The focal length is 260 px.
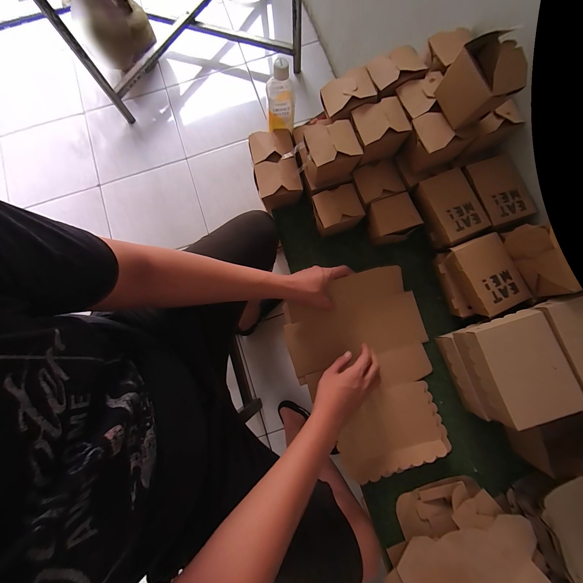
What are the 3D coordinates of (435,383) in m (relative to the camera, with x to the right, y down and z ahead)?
(0.324, 0.208, 0.594)

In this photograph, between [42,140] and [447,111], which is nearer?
[447,111]

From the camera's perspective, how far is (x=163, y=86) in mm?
1293

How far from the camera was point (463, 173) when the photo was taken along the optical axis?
561mm

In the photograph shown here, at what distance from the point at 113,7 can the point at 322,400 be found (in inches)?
72.34

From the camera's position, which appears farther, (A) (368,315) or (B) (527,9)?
(B) (527,9)

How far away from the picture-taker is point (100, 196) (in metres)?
1.182

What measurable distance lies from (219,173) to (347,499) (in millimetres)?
1253

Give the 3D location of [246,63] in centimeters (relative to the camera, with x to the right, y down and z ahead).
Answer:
(-22.6, -114.7, 132.6)

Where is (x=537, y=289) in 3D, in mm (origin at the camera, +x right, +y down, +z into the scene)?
(455, -3, 487)

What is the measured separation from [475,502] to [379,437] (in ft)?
0.706

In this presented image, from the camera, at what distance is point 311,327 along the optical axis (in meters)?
0.612

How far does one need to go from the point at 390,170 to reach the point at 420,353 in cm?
41.4

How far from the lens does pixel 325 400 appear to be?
45.4 centimetres

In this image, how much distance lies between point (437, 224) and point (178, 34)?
1.526 metres

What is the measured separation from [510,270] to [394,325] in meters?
0.246

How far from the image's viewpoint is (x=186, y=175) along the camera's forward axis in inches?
46.44

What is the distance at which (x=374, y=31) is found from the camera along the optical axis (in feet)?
3.909

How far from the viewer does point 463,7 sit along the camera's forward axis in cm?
99.0

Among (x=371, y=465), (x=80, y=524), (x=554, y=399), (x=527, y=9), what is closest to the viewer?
(x=80, y=524)

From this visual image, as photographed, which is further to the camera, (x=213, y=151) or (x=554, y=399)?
(x=213, y=151)

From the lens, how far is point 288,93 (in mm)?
576

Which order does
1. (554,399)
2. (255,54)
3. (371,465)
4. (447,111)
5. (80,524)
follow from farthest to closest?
(255,54) → (371,465) → (447,111) → (554,399) → (80,524)
